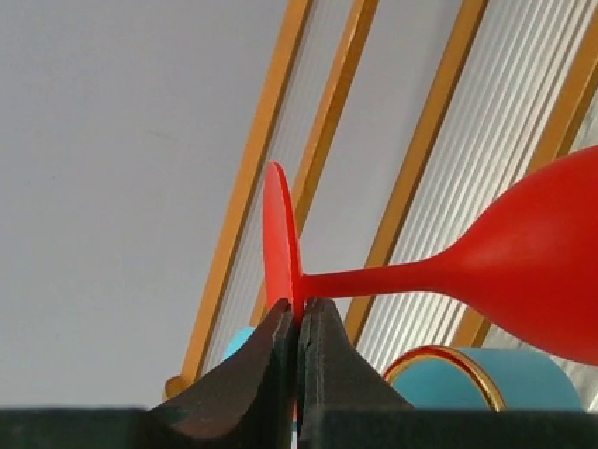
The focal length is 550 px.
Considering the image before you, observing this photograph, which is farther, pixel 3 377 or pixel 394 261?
pixel 3 377

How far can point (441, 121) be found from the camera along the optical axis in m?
0.430

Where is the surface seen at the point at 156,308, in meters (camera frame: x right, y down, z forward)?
(-0.149, 0.089, 0.589)

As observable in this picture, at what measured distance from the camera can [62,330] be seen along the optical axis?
1.832 feet

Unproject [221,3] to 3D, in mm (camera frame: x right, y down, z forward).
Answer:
(-66, -191, 485)

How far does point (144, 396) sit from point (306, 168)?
1.403 ft

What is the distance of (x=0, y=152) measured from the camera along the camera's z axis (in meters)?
0.473

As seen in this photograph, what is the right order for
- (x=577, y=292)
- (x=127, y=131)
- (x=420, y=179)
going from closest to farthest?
(x=577, y=292) < (x=420, y=179) < (x=127, y=131)

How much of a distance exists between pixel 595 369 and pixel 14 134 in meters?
0.521

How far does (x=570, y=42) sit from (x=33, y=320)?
0.577 meters

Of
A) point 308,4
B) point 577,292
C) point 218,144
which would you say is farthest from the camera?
point 218,144

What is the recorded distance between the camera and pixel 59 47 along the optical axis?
45.8cm

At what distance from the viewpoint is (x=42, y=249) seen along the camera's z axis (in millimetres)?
519

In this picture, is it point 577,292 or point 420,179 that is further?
point 420,179

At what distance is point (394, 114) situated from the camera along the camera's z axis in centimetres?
57.2

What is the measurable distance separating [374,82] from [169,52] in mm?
196

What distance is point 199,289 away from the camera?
0.598 meters

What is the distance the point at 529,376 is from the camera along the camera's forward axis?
26.5cm

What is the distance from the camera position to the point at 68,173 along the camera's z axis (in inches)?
19.65

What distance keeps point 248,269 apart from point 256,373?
0.322 metres

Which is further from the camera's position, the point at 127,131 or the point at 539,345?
the point at 127,131

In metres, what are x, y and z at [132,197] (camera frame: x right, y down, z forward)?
(-0.156, -0.025, 0.529)

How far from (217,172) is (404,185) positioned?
196mm
